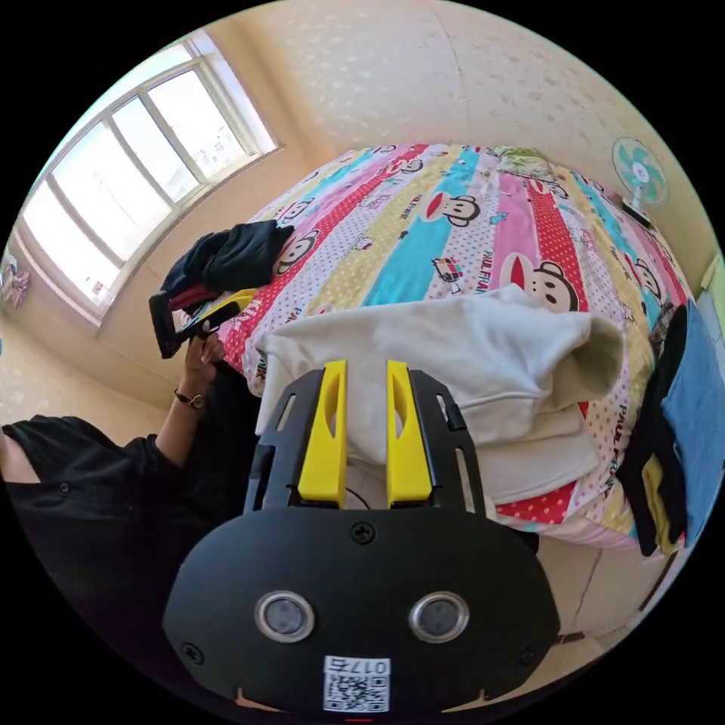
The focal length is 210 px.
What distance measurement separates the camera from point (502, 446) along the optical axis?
0.682ft

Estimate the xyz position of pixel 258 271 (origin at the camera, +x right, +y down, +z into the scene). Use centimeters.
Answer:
(-26.8, -25.3, 47.5)

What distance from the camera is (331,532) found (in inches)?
1.73

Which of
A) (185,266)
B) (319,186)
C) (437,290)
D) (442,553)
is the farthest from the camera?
(319,186)

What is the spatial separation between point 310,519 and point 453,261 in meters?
0.453

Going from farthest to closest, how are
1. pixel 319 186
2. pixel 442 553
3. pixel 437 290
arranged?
pixel 319 186 → pixel 437 290 → pixel 442 553

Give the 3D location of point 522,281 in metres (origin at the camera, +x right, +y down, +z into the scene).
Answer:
(0.291, -0.160, 0.301)

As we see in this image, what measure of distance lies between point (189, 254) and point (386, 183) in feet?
2.358

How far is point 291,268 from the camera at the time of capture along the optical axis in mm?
487

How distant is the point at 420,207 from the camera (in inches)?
18.43

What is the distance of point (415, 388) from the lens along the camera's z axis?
96 millimetres

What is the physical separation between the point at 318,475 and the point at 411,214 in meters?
0.612

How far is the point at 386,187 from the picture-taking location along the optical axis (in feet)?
1.868

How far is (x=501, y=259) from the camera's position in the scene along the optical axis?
337mm

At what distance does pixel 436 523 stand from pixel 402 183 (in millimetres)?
862

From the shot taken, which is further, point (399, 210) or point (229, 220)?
point (229, 220)

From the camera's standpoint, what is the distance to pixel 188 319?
58.7 cm

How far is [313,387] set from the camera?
0.318ft

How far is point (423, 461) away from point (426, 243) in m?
0.472

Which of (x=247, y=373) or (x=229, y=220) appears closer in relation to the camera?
(x=247, y=373)

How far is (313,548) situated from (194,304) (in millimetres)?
804

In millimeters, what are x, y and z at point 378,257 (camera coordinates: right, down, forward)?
(34, -236, 412)

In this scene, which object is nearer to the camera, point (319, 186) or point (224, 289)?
point (224, 289)
